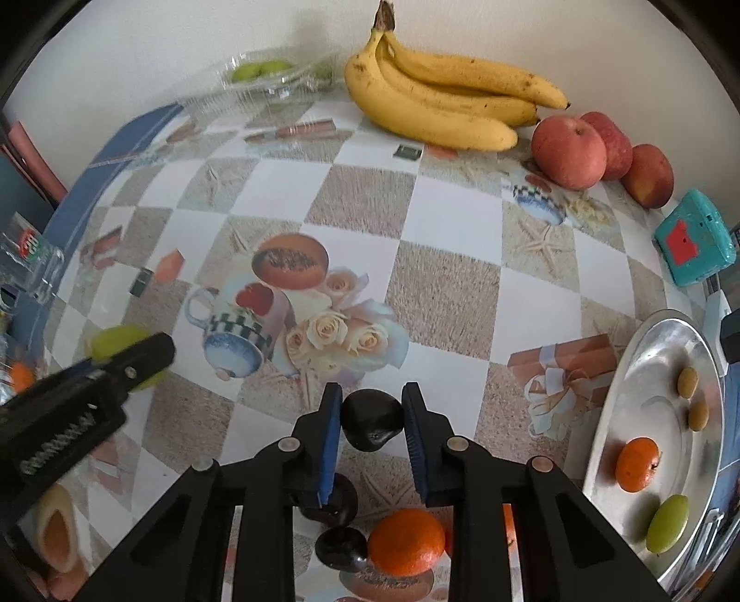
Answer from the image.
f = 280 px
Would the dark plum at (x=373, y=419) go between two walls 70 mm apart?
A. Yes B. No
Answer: A
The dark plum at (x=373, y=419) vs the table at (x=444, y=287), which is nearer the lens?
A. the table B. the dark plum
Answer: B
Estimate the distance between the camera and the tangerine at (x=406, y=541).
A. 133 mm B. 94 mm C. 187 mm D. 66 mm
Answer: B
